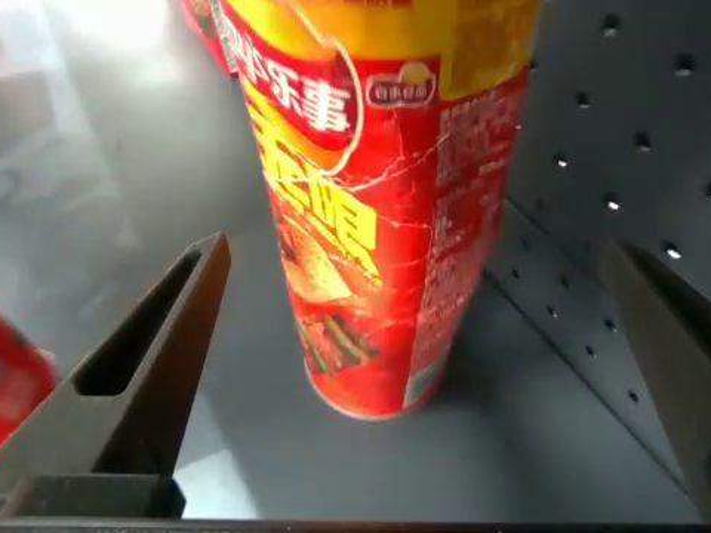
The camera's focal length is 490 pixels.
[INFO] the spot at pixel (341, 456) distance to camera: 220 mm
[INFO] the spot at pixel (369, 400) depth: 201 mm
[INFO] camera-to-spot at pixel (351, 68) distance: 82 mm
[INFO] the spot at pixel (514, 184) camera depth: 219 mm
[INFO] dist the spot at pixel (49, 131) to the spot at pixel (514, 184): 332 mm
[INFO] range to the spot at pixel (695, 234): 146 mm
[INFO] the spot at pixel (151, 224) or the spot at pixel (49, 131) farther away: the spot at pixel (49, 131)
